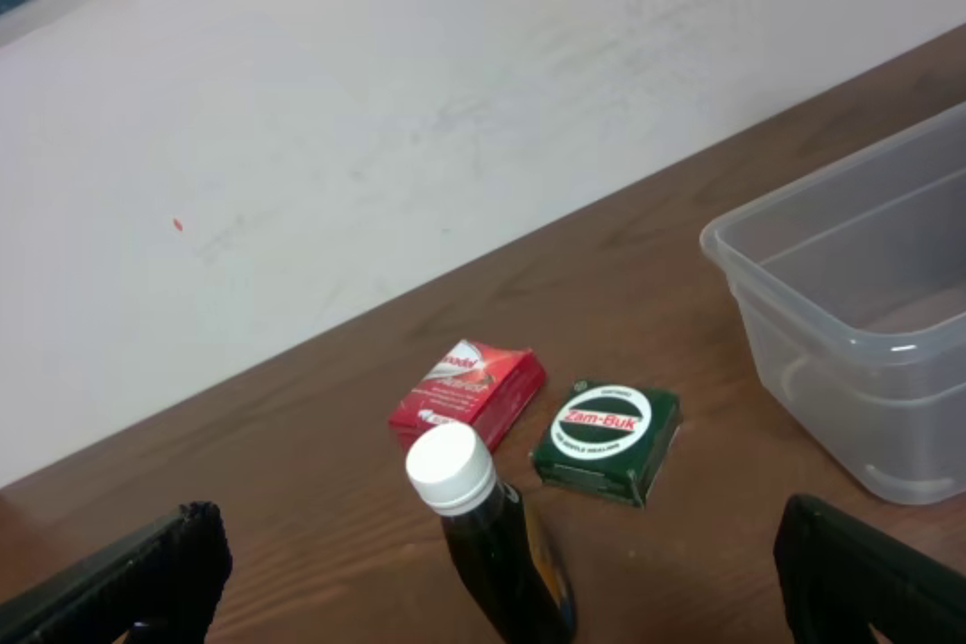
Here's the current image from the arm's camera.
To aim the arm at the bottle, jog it 1cm right and 11cm down.
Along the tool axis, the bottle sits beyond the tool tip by 9cm.
